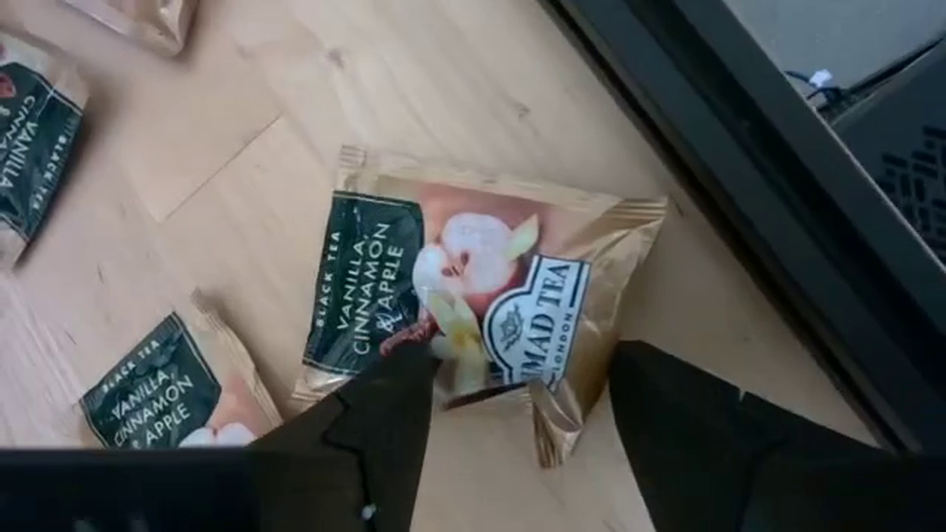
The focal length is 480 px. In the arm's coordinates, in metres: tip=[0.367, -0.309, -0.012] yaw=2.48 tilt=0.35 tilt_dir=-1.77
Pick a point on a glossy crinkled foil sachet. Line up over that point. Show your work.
Glossy crinkled foil sachet: pixel (473, 302)
Spot straight below the gripper: (522, 349)
Offset right in the image: about -0.009 m
Offset up in the image: about 0.013 m
Image right, in the arm's axes = (cos(yaw), sin(yaw)) = (cos(2.48), sin(2.48)) = (-0.789, 0.614)
Image up, in the arm's axes = (-sin(yaw), cos(yaw)) = (-0.614, -0.789)
Move = offset right * image right + offset up * image up = -0.009 * (-0.789, 0.614) + 0.013 * (-0.614, -0.789) = (-0.001, -0.016) m
Target = tip + move = (0.367, -0.309) + (-0.001, -0.016) = (0.366, -0.325) m
Length of the move = sqrt((-0.001)^2 + (-0.016)^2) = 0.016 m
Already lined up (within 0.02 m)? 0.016 < 0.02, so yes
